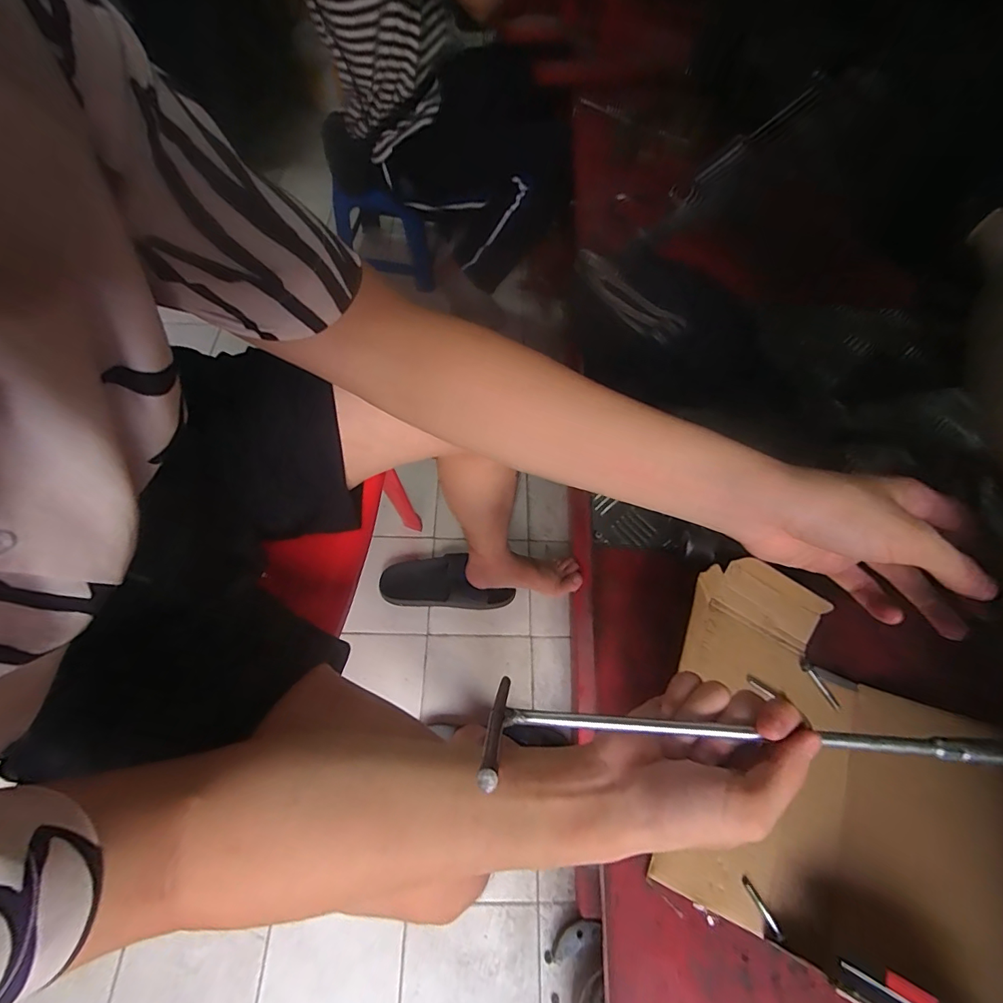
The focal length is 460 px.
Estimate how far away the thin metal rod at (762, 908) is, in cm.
33.6
